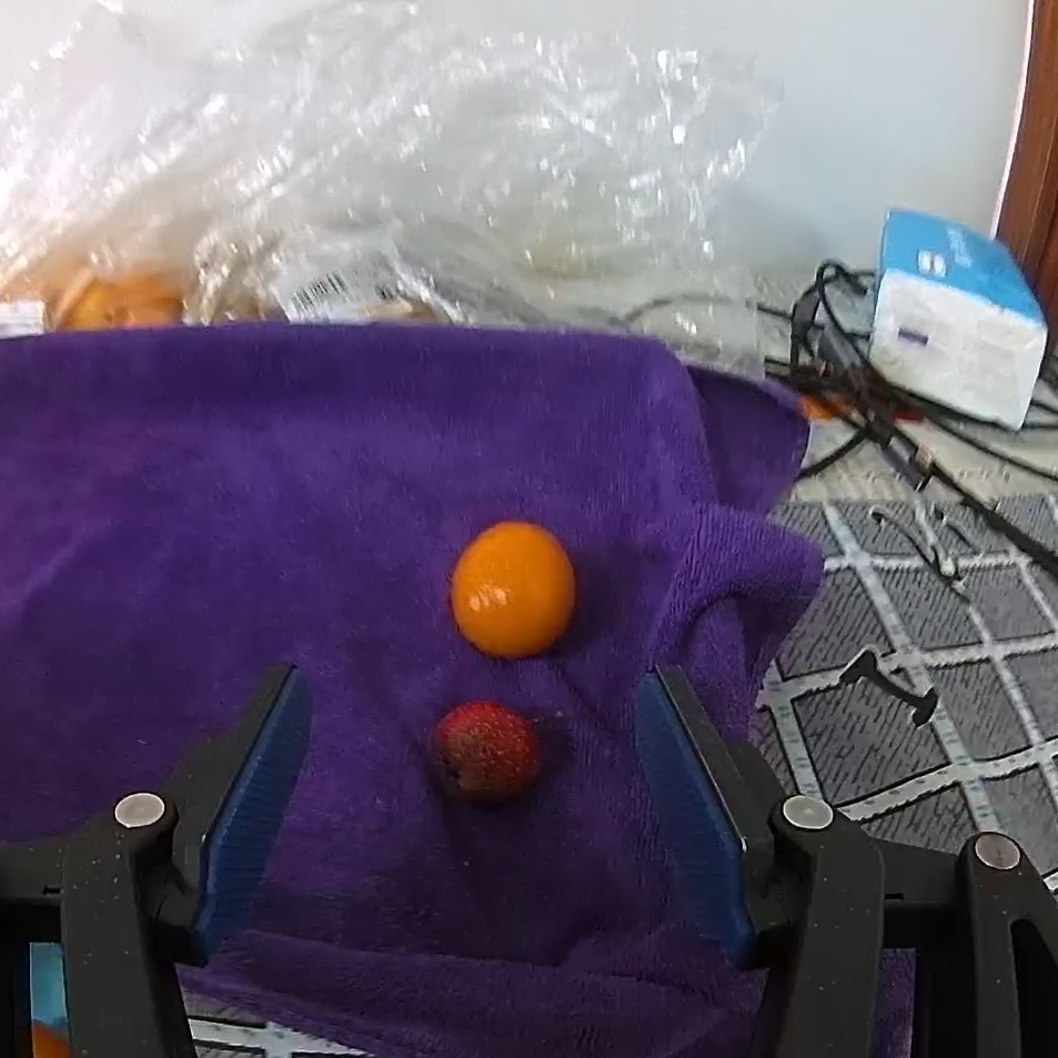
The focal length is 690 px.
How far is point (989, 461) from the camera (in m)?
0.238
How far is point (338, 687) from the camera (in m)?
0.166
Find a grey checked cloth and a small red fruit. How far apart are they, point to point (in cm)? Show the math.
Grey checked cloth: at (1016, 636), depth ≈ 17.0 cm
Small red fruit: at (485, 749), depth ≈ 13.8 cm
Difference in the image plane ≈ 17.7 cm
Depth difference = 17.0 - 13.8 = 3.2 cm
Distance = sqrt(difference in the image plane^2 + depth difference^2) = sqrt(17.7^2 + 3.2^2) = 18.0 cm
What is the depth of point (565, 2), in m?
0.289
